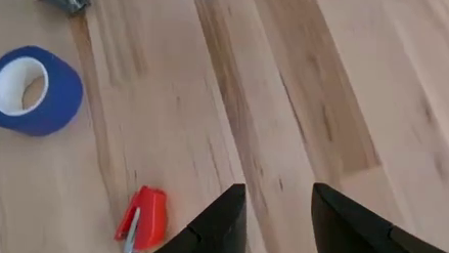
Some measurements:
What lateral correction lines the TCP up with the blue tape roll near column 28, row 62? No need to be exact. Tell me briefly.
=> Should be 17 cm to the left.
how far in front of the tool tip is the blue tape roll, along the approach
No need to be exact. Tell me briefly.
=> About 15 cm along the axis.
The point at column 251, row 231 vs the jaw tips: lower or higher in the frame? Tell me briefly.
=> The point at column 251, row 231 is lower in the frame.
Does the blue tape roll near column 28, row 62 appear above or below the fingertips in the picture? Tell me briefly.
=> In the picture, the blue tape roll near column 28, row 62 is above the fingertips.
